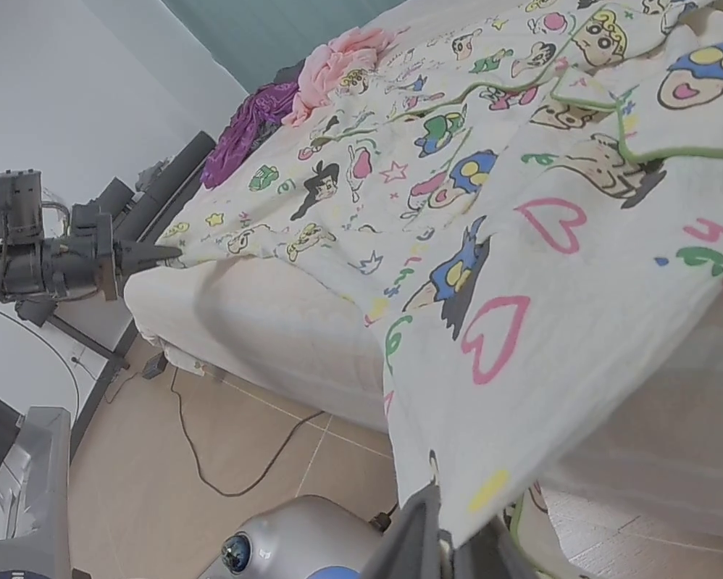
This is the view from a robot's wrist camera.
camera-to-pixel (x=216, y=332) distance: 49.7 cm
range to pixel (x=306, y=457): 82.5 cm
depth reading for pixel (x=125, y=367): 238.8 cm
measured depth of pixel (x=288, y=331): 31.1 cm
camera proximity pixel (x=494, y=46) vs pixel (x=198, y=388): pixel (x=494, y=46)
Euclidean distance pixel (x=288, y=331) to pixel (x=125, y=367): 264.7 cm
